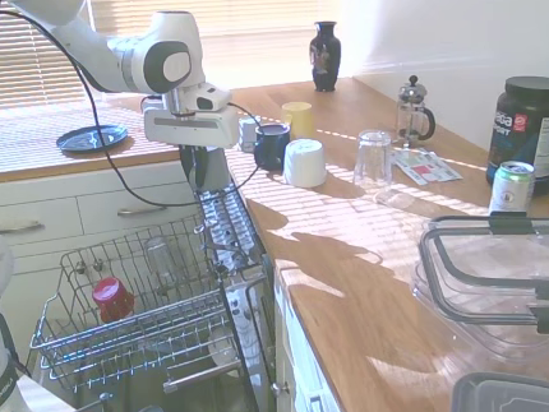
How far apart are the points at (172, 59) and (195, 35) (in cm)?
9.3
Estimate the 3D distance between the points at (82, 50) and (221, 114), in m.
0.261
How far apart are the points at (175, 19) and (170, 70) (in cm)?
9.8
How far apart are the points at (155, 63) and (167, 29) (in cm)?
7.9
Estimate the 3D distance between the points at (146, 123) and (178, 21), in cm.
23.1
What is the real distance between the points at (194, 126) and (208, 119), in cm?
3.6
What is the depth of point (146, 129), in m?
1.010
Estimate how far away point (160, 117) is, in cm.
98.6
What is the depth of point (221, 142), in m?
0.946
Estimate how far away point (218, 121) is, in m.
0.925
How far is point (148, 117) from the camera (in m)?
0.995
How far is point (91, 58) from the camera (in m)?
0.847
